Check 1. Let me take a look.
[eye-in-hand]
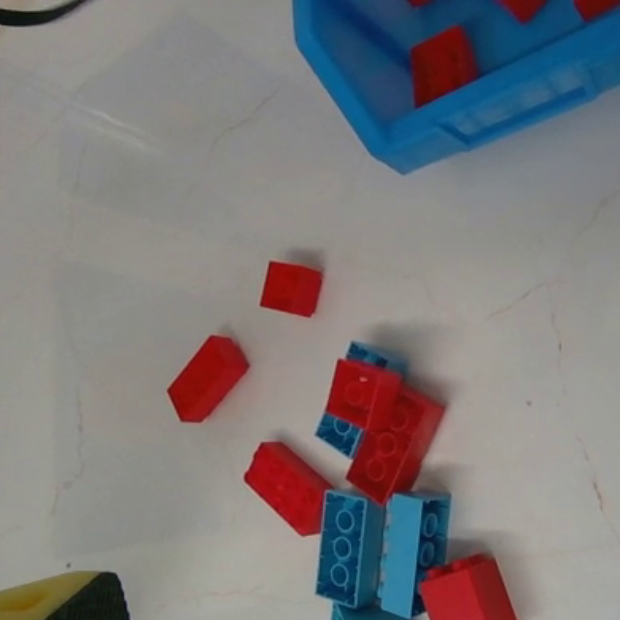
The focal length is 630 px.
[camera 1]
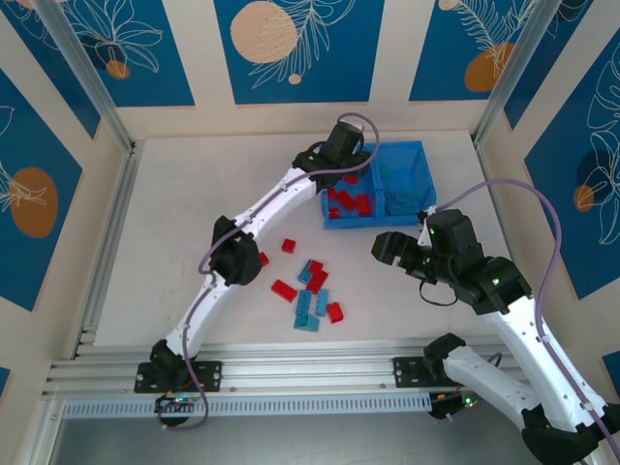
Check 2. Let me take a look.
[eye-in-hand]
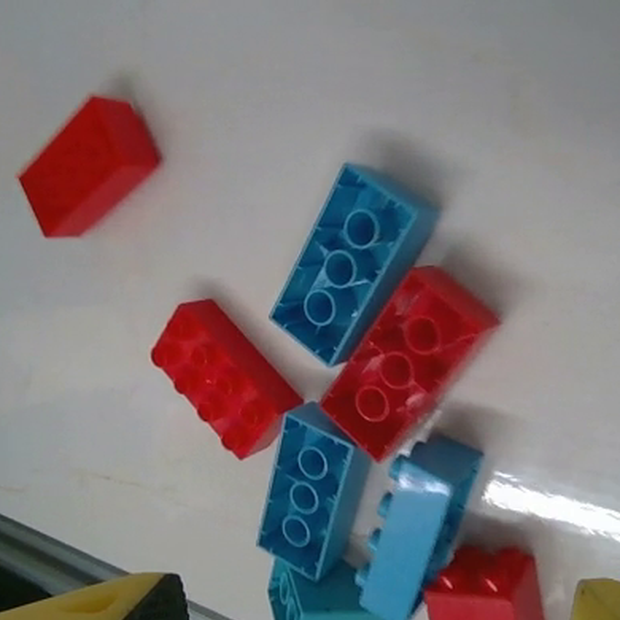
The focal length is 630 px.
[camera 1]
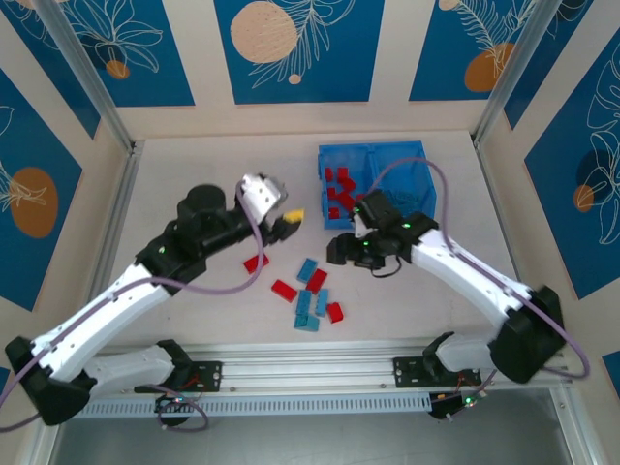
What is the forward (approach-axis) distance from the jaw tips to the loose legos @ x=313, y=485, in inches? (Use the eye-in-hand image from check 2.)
Approximately 5.1 inches

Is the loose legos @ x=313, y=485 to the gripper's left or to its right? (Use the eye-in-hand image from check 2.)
Left

